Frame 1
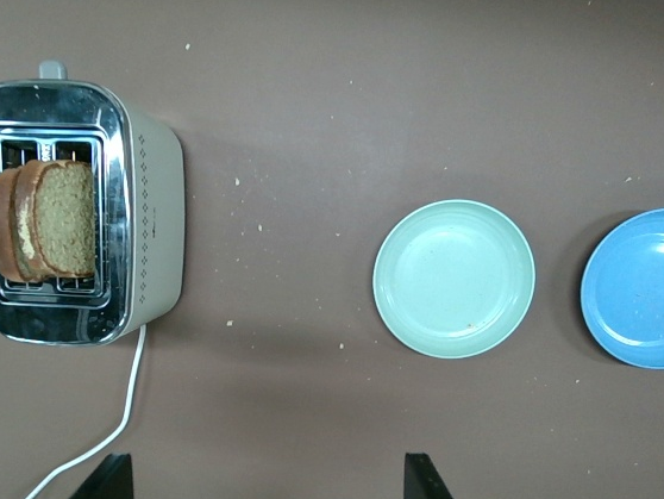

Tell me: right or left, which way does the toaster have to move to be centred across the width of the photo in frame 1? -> right
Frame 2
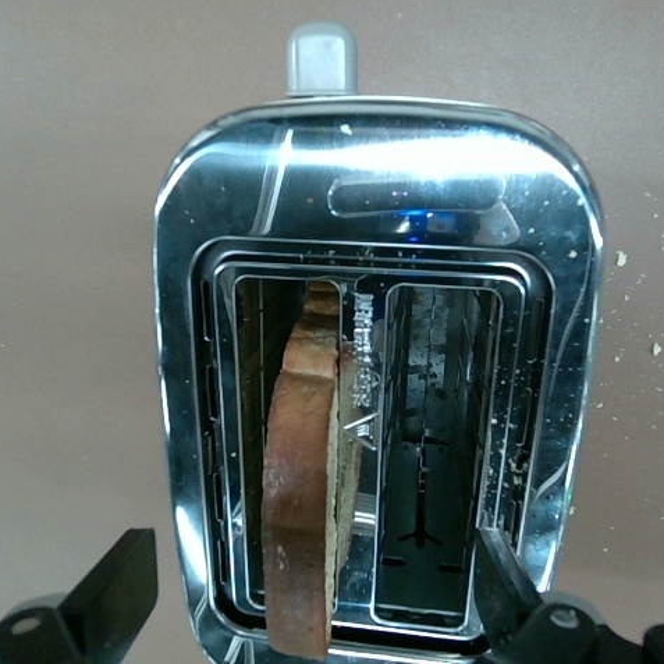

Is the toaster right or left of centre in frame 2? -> right
